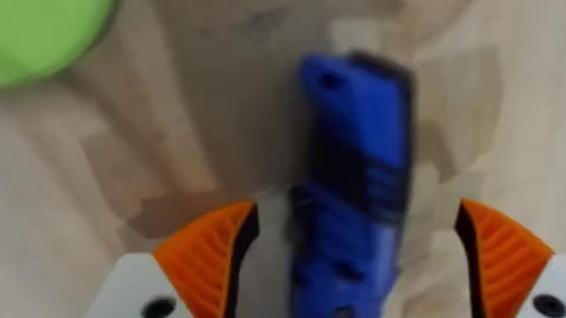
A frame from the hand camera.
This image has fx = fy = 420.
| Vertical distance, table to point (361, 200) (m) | 0.040 |
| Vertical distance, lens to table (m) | 0.155 |
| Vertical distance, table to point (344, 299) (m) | 0.043 |
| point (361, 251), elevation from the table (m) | 0.042 |
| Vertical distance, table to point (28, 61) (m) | 0.020 |
